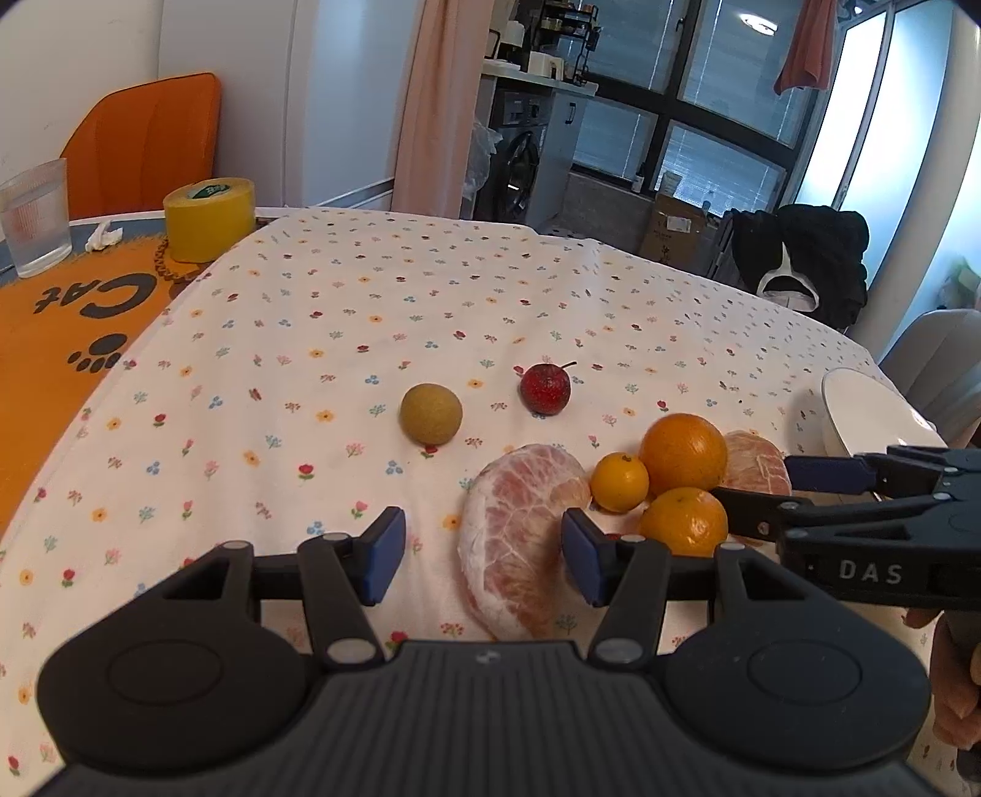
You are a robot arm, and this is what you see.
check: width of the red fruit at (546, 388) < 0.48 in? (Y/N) N
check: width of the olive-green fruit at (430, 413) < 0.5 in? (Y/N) N
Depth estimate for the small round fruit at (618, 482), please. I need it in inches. approx. 7.1 in
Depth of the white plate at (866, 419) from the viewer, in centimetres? approx. 27.0 cm
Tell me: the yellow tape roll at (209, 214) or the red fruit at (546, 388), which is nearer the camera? the red fruit
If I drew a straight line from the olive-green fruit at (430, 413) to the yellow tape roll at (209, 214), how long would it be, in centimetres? approx. 25.5 cm
